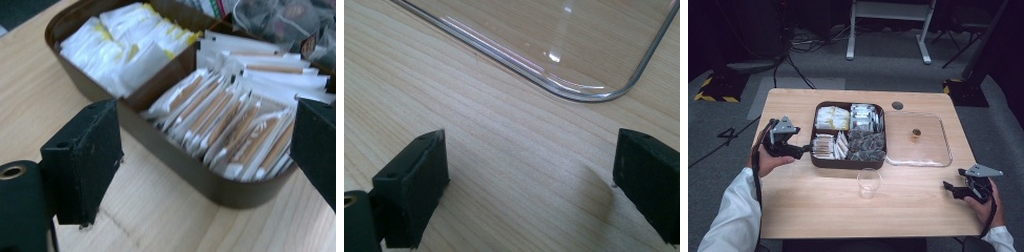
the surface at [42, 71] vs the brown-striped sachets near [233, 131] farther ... the surface at [42, 71]
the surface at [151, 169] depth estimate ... 22.2 cm
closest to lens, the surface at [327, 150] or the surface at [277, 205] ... the surface at [327, 150]
